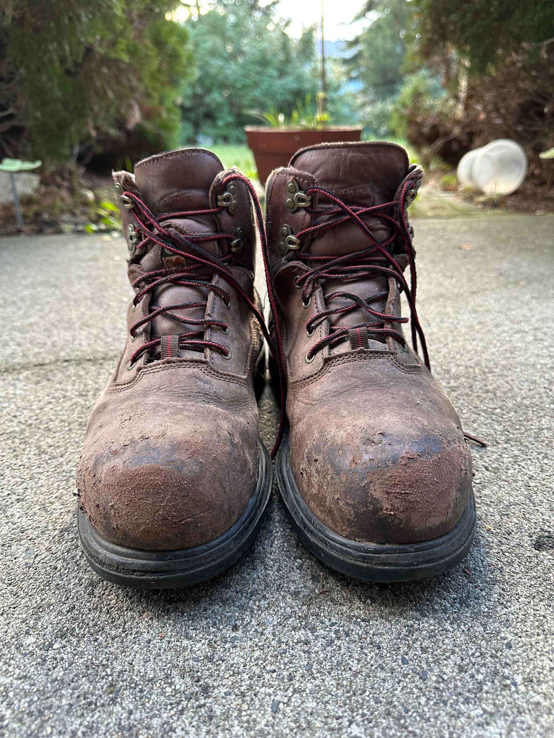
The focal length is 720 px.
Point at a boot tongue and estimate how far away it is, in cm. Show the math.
Pixel: (358, 190)
Edges: (346, 351), (355, 144)
Span in pixels = √((355 − 346)² + (351 − 144)²) = 207 px
True span ≈ 14.4 cm
Depth = focal length × true span / span in pixels = 720 × 14.4 / 207 = 50.1 cm
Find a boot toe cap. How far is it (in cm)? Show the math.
Pixel: (382, 478)
Edges: (291, 465), (470, 491)
Span in pixels = √((470 − 291)² + (491 − 465)²) = 181 px
True span ≈ 10.0 cm
Depth = focal length × true span / span in pixels = 720 × 10.0 / 181 = 39.8 cm
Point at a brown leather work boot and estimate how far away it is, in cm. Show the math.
Pixel: (360, 373)
Edges: (325, 145), (393, 579)
Span in pixels = √((393 − 325)² + (579 − 145)²) = 439 px
True span ≈ 28.1 cm
Depth = focal length × true span / span in pixels = 720 × 28.1 / 439 = 46.1 cm
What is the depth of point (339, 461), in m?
0.41
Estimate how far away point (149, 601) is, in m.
0.40
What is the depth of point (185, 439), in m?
0.41
